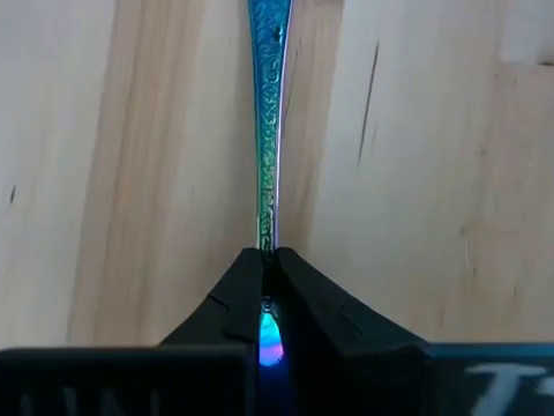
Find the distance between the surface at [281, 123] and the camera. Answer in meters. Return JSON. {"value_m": 0.103}
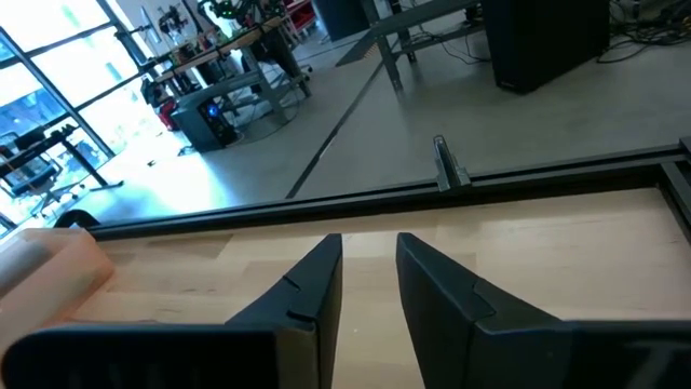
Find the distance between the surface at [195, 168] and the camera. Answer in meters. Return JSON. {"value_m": 3.452}
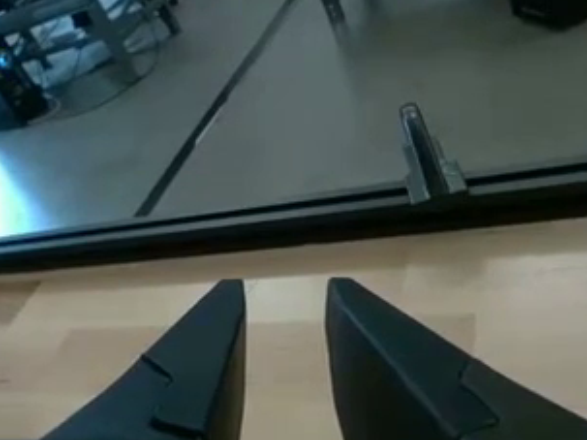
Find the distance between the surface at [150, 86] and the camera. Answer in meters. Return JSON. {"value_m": 3.146}
